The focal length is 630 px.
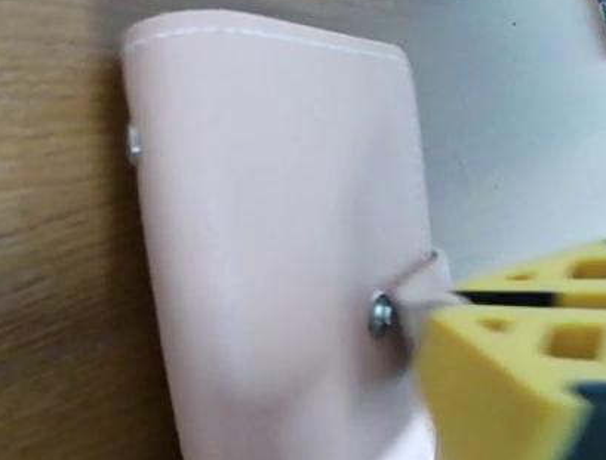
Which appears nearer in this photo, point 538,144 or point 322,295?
point 322,295

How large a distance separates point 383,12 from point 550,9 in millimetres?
163

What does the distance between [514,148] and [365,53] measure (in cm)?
10.9

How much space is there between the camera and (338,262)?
101 mm

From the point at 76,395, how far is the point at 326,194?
49mm

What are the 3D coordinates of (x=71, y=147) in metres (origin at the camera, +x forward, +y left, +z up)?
(0.081, 0.031, 0.011)

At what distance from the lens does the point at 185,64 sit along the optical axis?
78 millimetres

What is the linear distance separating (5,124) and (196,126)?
0.025 m

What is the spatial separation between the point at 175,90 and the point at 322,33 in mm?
37

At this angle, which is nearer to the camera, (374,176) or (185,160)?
(185,160)

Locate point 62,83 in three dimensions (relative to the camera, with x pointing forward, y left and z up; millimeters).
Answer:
(80, 33, 20)

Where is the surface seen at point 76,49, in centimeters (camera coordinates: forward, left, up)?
(8.1, 3.2, 2.5)

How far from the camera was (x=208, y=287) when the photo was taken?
3.11 inches

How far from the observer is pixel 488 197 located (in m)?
0.184

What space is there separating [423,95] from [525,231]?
0.258 feet

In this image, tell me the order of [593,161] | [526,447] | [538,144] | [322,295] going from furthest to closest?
[593,161]
[538,144]
[322,295]
[526,447]

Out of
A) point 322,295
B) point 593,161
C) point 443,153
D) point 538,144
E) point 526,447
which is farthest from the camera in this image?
point 593,161

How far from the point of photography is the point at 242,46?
86 mm

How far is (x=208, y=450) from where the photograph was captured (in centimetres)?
7.9

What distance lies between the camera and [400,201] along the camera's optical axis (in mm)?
118

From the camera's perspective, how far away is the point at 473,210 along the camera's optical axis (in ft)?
0.571

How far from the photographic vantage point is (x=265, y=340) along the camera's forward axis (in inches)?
3.35

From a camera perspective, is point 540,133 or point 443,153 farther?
point 540,133
